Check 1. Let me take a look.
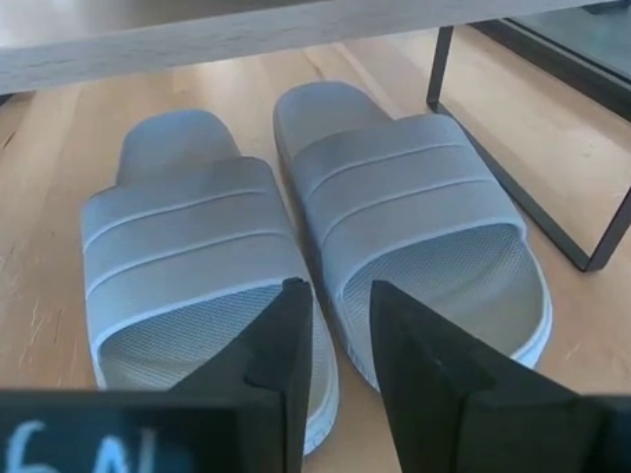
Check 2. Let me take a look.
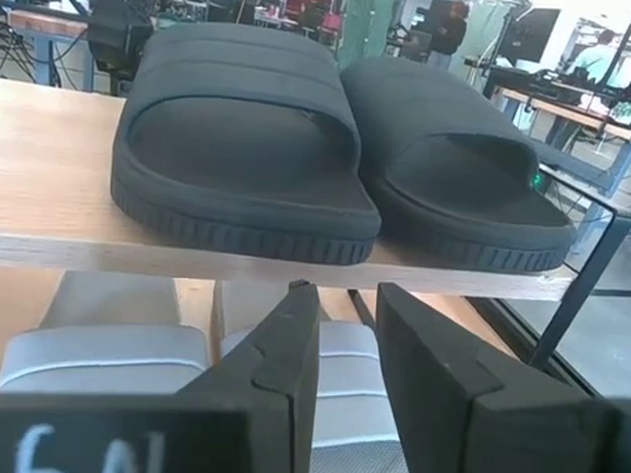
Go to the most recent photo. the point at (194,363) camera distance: 219 millimetres.
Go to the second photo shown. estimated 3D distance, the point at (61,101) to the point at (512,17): 3243 millimetres.
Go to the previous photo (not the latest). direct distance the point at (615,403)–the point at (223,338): 171 millimetres.
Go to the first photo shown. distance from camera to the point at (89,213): 201 millimetres.
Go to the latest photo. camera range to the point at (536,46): 2755 millimetres.
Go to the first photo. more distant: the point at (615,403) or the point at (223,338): The point at (223,338).
